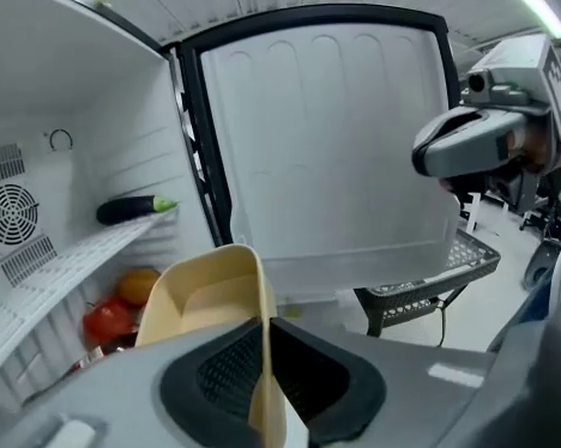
The point at <113, 218> sits deeper in the scene than the point at <282, 66>, by 0.035 m.
The point at <406, 326> sits 0.677 m from the camera.
The extra depth of the point at <282, 308> over the point at <227, 117> is 0.099 m.
The range from the camera to the point at <319, 113> is 0.228 m.
The point at <332, 295> lies at roughly 0.339 m from the camera.
